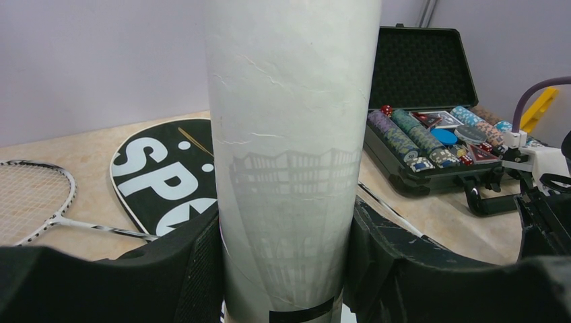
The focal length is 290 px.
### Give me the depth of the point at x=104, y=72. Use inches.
About 20.4 in

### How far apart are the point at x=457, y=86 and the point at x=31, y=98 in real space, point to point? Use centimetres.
About 87.2 cm

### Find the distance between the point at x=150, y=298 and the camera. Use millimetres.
About 62 mm

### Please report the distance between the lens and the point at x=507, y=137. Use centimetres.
About 35.7 cm

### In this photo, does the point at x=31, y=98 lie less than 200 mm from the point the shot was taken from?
No

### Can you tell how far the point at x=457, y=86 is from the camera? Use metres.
About 0.699 m

